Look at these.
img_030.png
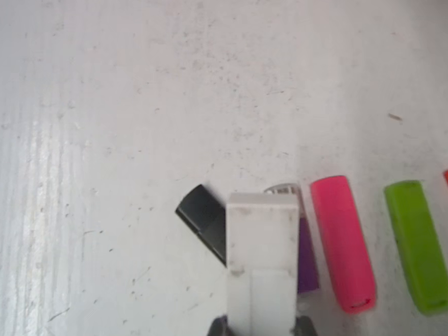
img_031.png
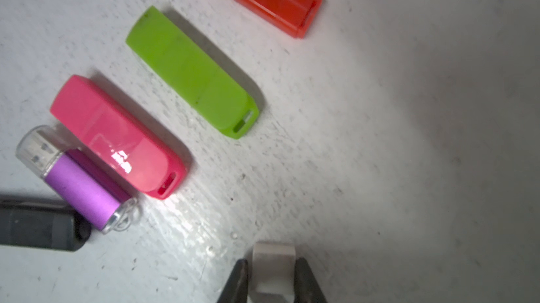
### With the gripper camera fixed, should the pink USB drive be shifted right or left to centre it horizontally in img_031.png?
right

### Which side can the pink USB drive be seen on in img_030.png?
right

